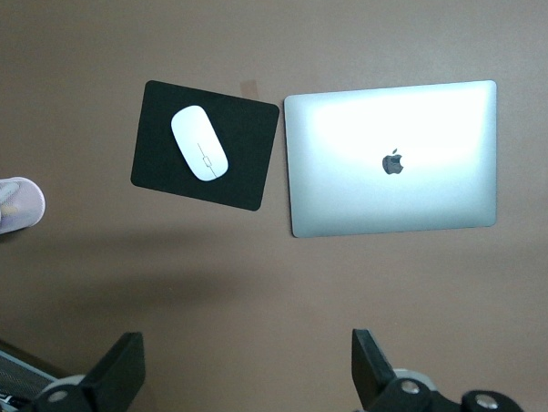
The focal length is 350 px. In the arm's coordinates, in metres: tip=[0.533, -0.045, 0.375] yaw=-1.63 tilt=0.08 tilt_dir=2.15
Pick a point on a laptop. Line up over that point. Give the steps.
Laptop: pixel (393, 159)
Where the gripper would land: (281, 212)
Offset right in the picture ≈ 0.166 m
Offset up in the picture ≈ 0.077 m
Picture right, in the arm's axes = (cos(yaw), sin(yaw)) = (cos(-1.63), sin(-1.63)) = (-0.059, -0.998)
Picture up, in the arm's axes = (-sin(yaw), cos(yaw)) = (0.998, -0.059)
Move = offset right × picture right + offset up × picture up = 0.166 × (-0.059, -0.998) + 0.077 × (0.998, -0.059) = (0.067, -0.170) m
New position = tip + move = (0.533, -0.045) + (0.067, -0.170) = (0.600, -0.215) m
Distance to move = √(0.067² + (-0.170)²) = 0.183 m
Already lined up (within 0.02 m)? 0.183 ≥ 0.02, so no
